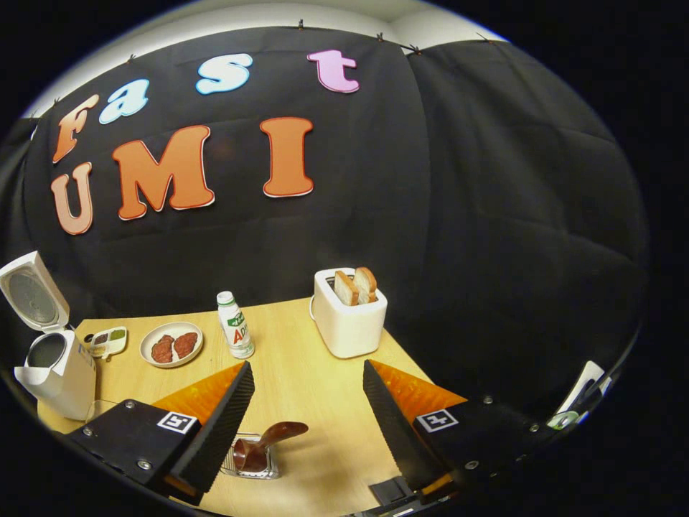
How far away from the viewer does the point at (437, 348) sit? No need to be exact. Use a full sentence. -> The camera depth at the point at (437, 348) is 32 in.
How far away from the viewer does the point at (438, 183) sit? No need to be exact. Use a full sentence. -> The camera depth at the point at (438, 183) is 30 in.
How far away from the viewer does the point at (282, 357) sit? No need to be exact. Use a full sentence. -> The camera depth at the point at (282, 357) is 19 in.
How far away from the viewer does the point at (422, 322) sit? No need to be exact. Use a full sentence. -> The camera depth at the point at (422, 322) is 35 in.
How far away from the viewer does the point at (401, 328) sit? No need to be exact. Use a full sentence. -> The camera depth at the point at (401, 328) is 38 in.
How far away from the viewer does the point at (180, 239) sit? No need to be exact. Use a full sentence. -> The camera depth at the point at (180, 239) is 23 in.
